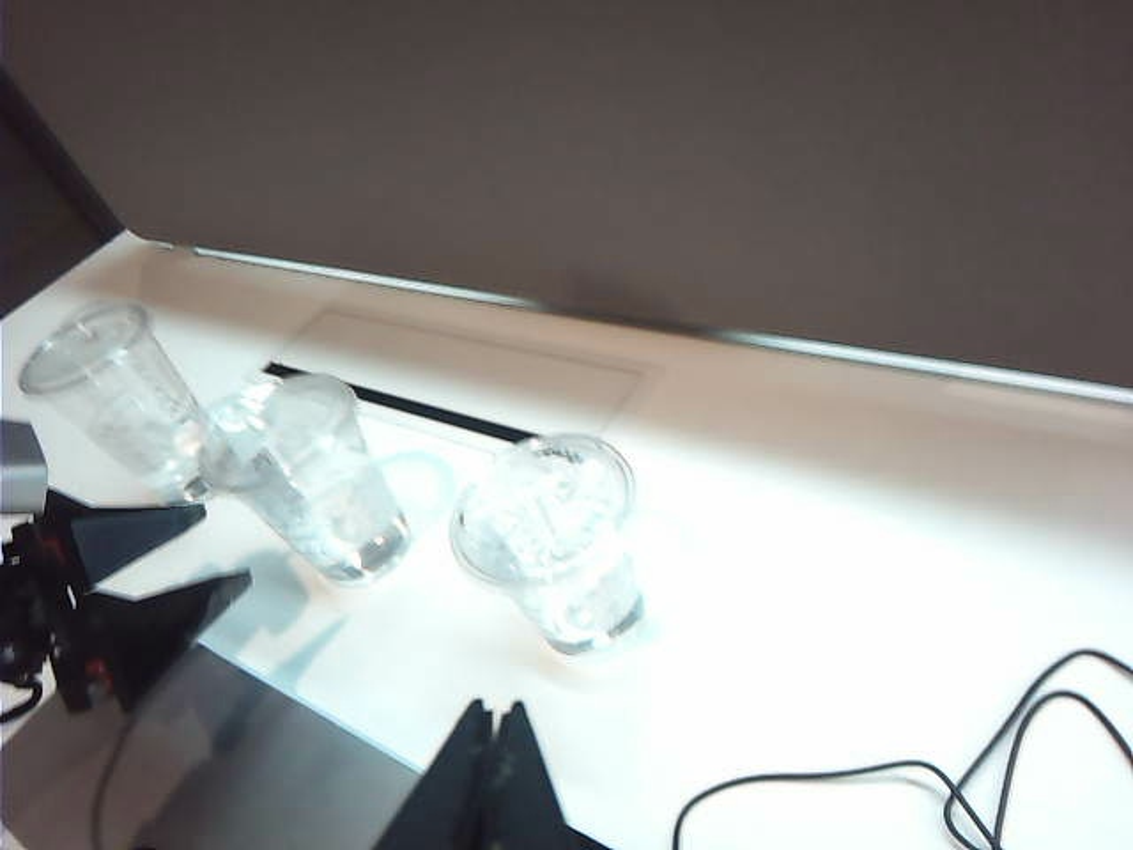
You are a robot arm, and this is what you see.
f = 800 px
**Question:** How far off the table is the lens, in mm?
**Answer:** 389 mm

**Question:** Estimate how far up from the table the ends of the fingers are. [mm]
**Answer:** 302 mm

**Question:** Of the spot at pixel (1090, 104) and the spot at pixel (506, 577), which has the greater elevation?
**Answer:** the spot at pixel (1090, 104)

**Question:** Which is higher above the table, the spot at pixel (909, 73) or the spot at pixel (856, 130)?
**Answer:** the spot at pixel (909, 73)

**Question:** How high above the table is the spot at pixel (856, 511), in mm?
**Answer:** 0 mm

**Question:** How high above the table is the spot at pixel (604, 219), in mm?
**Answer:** 113 mm

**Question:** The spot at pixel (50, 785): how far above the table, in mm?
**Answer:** 20 mm

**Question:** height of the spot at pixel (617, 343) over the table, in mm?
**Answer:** 0 mm

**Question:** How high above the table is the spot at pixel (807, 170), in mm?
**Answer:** 157 mm

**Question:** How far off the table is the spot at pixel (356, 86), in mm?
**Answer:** 216 mm

